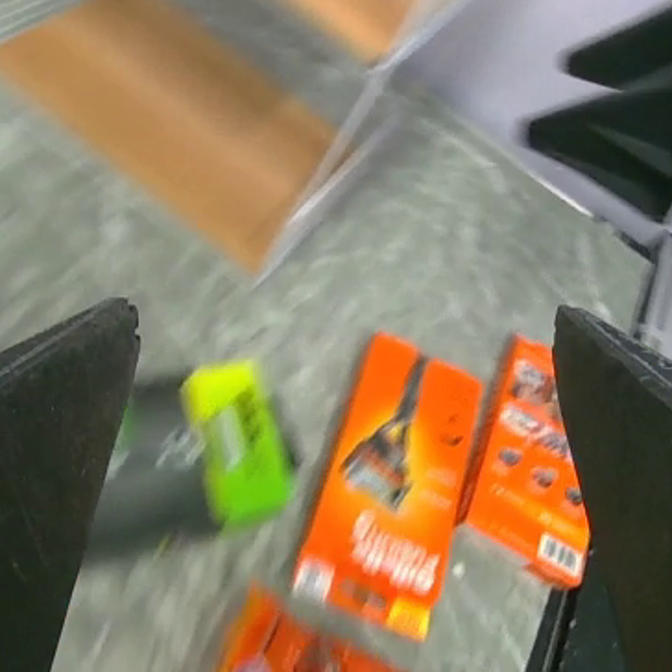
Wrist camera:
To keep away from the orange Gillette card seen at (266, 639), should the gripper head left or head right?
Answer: right
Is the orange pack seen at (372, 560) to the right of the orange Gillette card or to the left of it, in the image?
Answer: right
